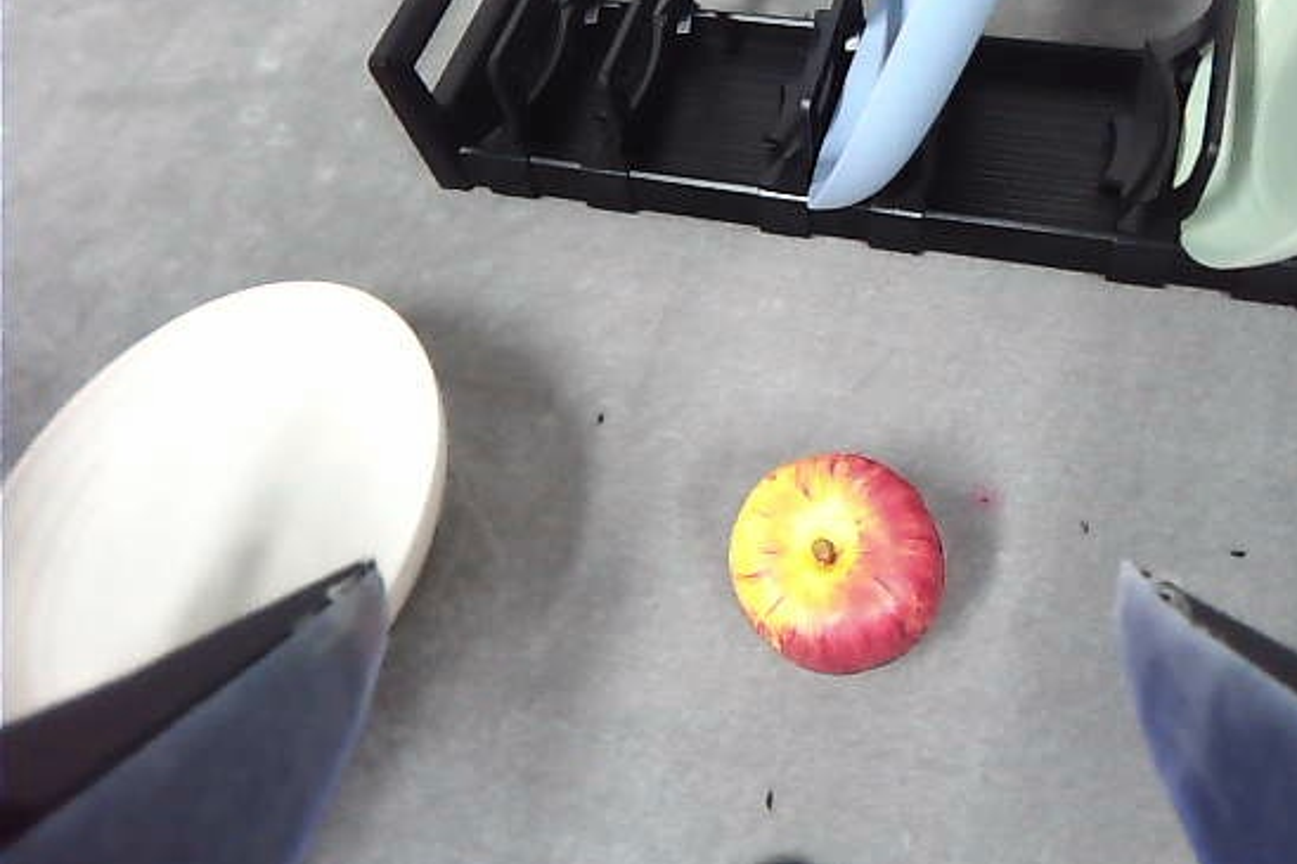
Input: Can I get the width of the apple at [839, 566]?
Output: 0.067m
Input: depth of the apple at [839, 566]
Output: 0.338m
